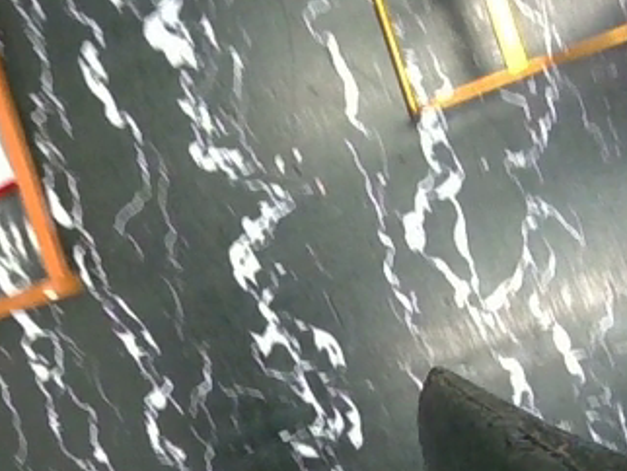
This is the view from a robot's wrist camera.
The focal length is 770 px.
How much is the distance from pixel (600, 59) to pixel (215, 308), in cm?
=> approximately 27 cm
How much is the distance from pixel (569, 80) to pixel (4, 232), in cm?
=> approximately 36 cm
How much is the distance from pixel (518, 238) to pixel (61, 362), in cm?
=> approximately 30 cm
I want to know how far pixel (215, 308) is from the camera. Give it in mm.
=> approximately 484 mm
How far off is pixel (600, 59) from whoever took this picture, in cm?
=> approximately 48 cm
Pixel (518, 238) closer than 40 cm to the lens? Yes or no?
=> no
